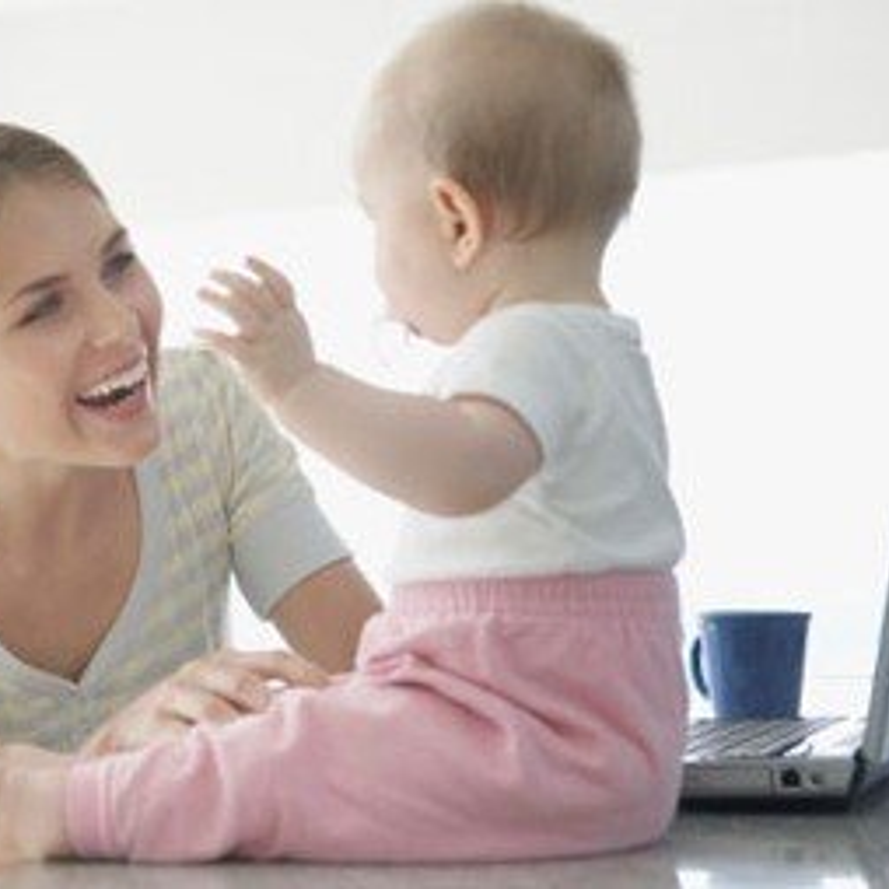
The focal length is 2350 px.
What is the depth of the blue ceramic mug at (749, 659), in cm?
163.2
